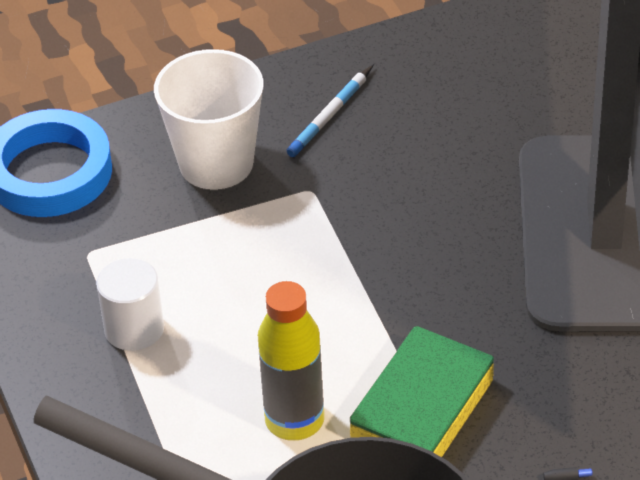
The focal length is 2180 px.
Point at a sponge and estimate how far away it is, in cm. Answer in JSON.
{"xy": [424, 392], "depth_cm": 166.3}
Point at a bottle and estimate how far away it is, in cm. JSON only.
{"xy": [290, 364], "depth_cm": 160.6}
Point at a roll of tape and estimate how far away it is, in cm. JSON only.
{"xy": [61, 190], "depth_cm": 183.6}
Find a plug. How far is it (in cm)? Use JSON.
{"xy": [566, 474], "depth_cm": 162.7}
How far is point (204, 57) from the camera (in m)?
1.854
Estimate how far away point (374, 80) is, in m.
1.954
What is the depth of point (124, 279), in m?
1.714
